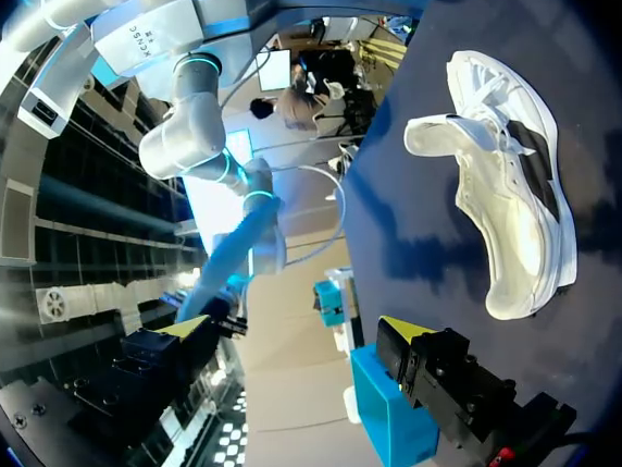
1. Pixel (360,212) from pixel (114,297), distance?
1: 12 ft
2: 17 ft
2
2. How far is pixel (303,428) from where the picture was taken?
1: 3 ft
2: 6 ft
2
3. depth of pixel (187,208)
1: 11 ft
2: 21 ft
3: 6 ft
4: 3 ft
2
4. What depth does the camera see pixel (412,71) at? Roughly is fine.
1 ft
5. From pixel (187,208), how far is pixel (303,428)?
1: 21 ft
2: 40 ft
1
